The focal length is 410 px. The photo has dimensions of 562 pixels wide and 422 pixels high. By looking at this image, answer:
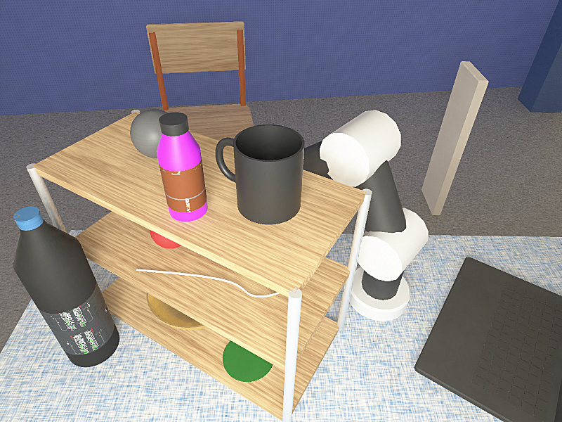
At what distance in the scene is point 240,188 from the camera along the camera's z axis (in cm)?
48.3

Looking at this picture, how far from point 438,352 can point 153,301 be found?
52.0cm

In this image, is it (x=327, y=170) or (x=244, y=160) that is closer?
(x=244, y=160)

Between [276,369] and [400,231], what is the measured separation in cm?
31.3

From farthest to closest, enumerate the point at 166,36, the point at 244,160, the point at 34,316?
the point at 166,36 > the point at 34,316 > the point at 244,160

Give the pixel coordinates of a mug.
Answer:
[265, 180]

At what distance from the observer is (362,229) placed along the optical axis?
58.9cm

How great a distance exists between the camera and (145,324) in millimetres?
747

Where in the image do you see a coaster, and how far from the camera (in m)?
(244, 363), 0.688 m

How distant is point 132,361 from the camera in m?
0.706

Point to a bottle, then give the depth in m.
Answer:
(64,290), 0.573 m

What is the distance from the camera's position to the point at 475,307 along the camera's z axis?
0.790 m

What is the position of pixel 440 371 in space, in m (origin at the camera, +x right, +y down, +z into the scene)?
(0.272, 0.272, 0.690)

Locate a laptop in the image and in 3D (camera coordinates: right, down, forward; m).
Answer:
(498, 345), at (0.390, 0.241, 0.727)

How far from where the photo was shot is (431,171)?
7.015ft

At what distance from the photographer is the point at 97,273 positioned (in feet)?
2.802

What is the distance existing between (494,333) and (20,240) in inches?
31.09

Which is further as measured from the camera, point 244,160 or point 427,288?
point 427,288

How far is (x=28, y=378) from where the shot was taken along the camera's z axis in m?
0.679

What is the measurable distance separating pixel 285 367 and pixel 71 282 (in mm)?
324

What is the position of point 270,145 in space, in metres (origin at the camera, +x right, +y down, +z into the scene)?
(-0.013, -0.084, 0.517)
